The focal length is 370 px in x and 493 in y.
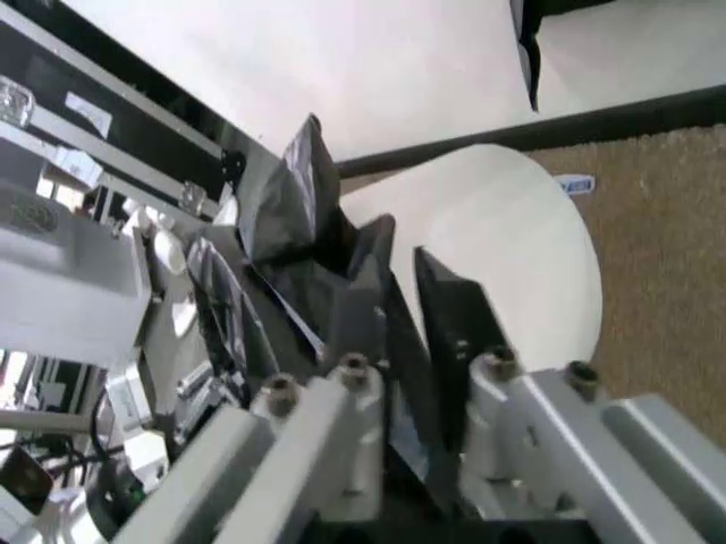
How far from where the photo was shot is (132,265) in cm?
174.4

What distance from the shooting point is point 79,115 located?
101.5 centimetres

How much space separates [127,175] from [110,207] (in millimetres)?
1165

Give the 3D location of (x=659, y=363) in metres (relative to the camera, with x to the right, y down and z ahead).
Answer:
(0.368, 0.084, 0.444)

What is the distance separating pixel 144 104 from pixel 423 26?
3.253 feet

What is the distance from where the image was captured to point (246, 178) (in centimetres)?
132.3

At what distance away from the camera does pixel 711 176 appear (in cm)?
44.8

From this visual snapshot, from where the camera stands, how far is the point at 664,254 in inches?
18.24

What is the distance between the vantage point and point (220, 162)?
129.6 cm

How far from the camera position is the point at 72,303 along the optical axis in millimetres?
1452

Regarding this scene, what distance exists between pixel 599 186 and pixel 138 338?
6.036 feet

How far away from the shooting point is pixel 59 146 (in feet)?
3.28

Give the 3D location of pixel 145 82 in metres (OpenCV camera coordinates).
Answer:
(-0.655, -0.438, 1.119)

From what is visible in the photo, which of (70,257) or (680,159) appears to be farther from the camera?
(70,257)

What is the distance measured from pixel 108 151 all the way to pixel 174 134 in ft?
0.62

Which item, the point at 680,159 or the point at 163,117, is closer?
the point at 680,159

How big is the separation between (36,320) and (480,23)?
5.645ft

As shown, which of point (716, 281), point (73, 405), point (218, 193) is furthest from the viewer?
point (73, 405)

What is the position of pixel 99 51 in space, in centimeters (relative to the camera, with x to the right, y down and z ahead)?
(-73.3, -46.7, 102.6)

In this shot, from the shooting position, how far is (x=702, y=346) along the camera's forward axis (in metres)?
0.42

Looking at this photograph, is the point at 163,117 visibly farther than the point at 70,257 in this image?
No

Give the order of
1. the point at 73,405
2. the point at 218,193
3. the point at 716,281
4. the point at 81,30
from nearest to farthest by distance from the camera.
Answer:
the point at 716,281
the point at 81,30
the point at 218,193
the point at 73,405

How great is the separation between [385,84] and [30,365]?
2515 millimetres
